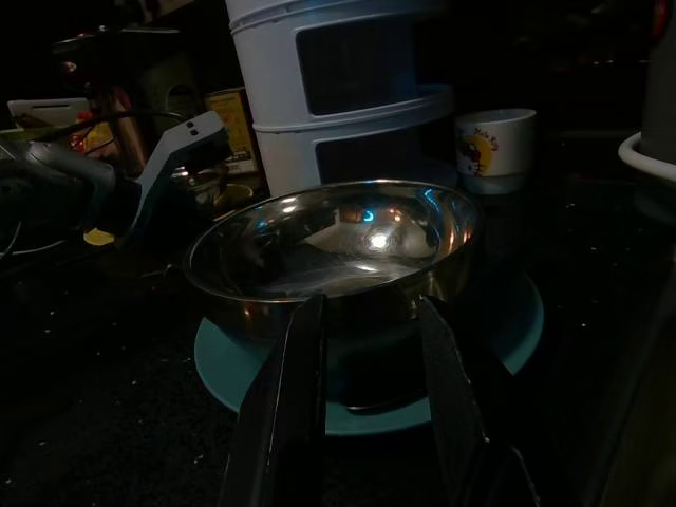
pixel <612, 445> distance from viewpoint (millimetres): 179
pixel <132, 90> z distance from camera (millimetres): 670
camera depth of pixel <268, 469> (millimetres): 60
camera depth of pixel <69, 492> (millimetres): 198
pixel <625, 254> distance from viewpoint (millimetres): 323
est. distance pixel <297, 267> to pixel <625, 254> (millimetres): 252
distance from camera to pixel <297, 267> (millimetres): 283
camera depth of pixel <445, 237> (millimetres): 248
